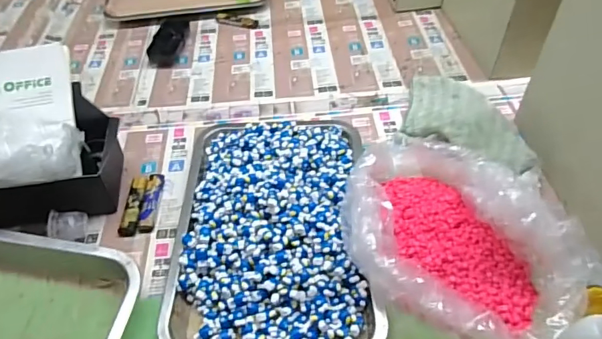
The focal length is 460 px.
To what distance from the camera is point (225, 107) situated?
0.674 meters

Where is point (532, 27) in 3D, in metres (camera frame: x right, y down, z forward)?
(0.298, -0.186, 0.613)

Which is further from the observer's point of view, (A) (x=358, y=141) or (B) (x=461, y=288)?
(A) (x=358, y=141)

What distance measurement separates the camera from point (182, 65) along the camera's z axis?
76.1cm

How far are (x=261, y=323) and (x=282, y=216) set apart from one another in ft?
0.354

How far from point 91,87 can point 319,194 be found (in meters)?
0.449

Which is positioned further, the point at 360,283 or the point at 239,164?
the point at 239,164

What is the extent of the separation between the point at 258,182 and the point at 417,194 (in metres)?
0.175

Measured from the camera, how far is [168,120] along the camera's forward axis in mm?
662

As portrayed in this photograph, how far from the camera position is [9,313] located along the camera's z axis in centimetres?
46.0

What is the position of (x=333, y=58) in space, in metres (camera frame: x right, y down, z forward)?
(0.051, -0.181, 0.747)

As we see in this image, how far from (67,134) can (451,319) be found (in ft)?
1.427

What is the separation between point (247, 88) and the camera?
27.69 inches

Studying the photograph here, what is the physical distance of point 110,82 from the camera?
28.72 inches

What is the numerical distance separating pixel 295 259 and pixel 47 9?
0.753m

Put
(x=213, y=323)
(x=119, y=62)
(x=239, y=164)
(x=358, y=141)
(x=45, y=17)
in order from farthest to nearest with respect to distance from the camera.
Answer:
(x=45, y=17)
(x=119, y=62)
(x=358, y=141)
(x=239, y=164)
(x=213, y=323)

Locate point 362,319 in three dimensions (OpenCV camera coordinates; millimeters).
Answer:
(56, 139, 438)

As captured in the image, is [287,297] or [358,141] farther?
[358,141]

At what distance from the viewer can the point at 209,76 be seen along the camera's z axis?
2.382ft

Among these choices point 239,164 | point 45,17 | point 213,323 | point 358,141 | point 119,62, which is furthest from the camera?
point 45,17

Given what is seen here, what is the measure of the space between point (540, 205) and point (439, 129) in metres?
0.180

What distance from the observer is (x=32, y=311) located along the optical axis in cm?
46.4

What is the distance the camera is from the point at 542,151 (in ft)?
1.917
